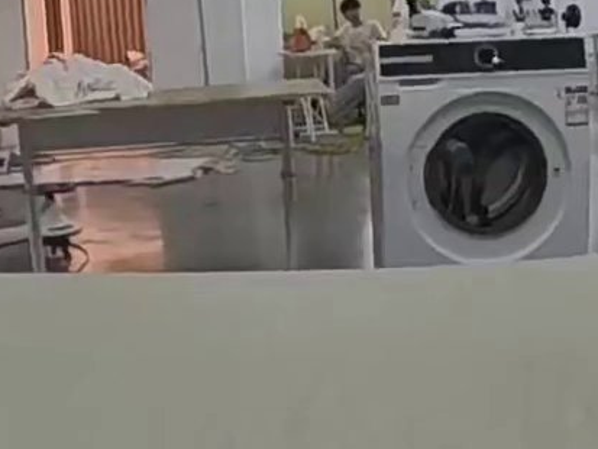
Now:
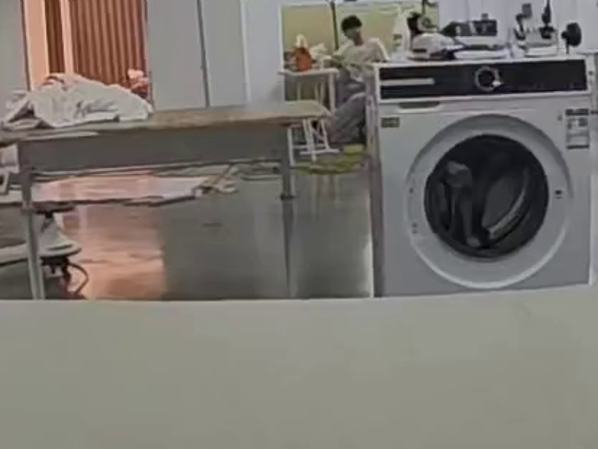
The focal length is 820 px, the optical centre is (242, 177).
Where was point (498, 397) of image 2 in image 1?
[499, 362]
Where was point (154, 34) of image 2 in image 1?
[153, 15]
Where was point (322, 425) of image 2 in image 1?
[325, 389]
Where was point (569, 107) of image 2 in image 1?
[568, 85]
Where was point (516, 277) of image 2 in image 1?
[515, 253]
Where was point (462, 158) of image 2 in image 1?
[462, 136]
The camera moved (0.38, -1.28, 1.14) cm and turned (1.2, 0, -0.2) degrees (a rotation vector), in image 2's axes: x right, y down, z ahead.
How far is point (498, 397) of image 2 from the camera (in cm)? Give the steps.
Same point in image 1: (499, 362)
Lens distortion: too large to triangulate
Estimated depth: about 69.3 cm
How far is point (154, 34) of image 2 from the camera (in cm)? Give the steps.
Same point in image 1: (153, 15)
Lens distortion: small
Corrected for the turn = (153, 15) rotated by (-1.2, 0, 0.2) degrees = (154, 32)
Parallax in y = 32 - 34 = -2 px, too small to triangulate
Estimated depth: about 697.5 cm
